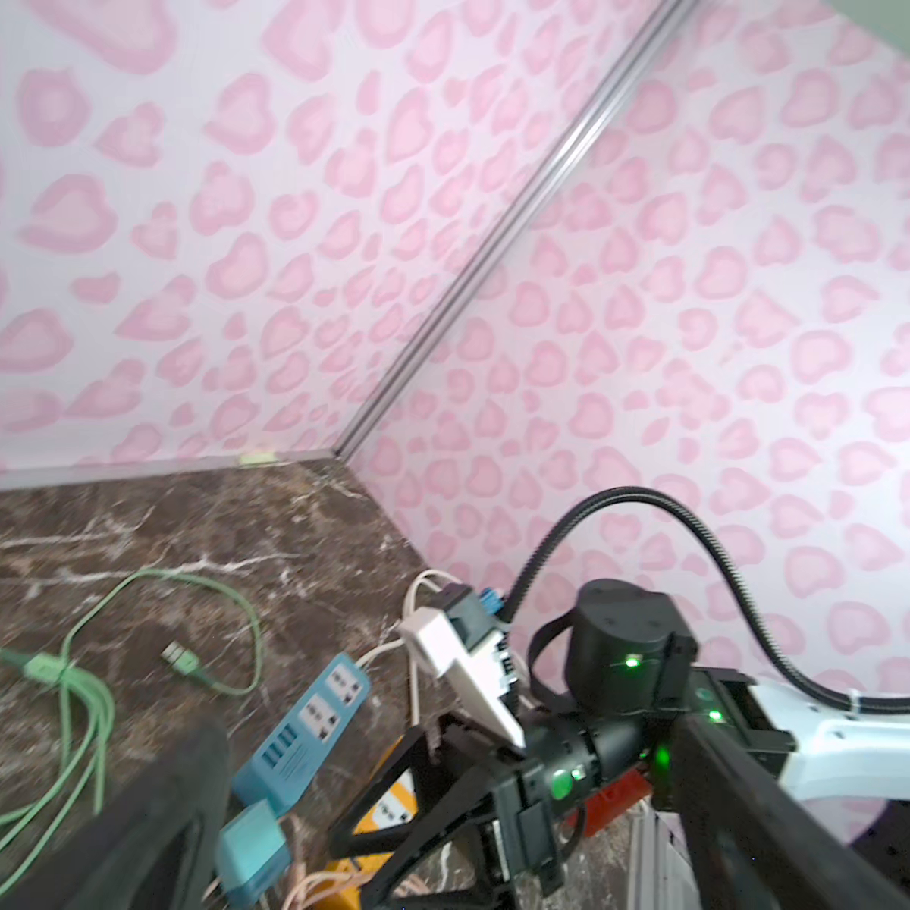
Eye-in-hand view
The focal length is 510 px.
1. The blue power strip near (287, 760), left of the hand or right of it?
Left
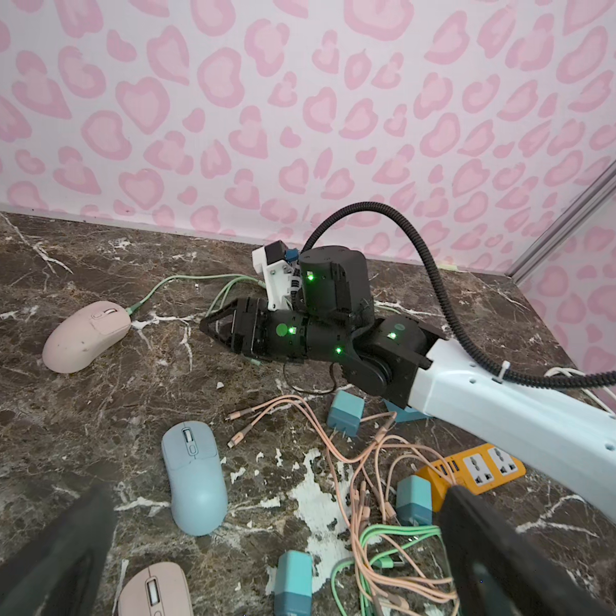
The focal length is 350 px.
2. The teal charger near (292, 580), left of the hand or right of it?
Right
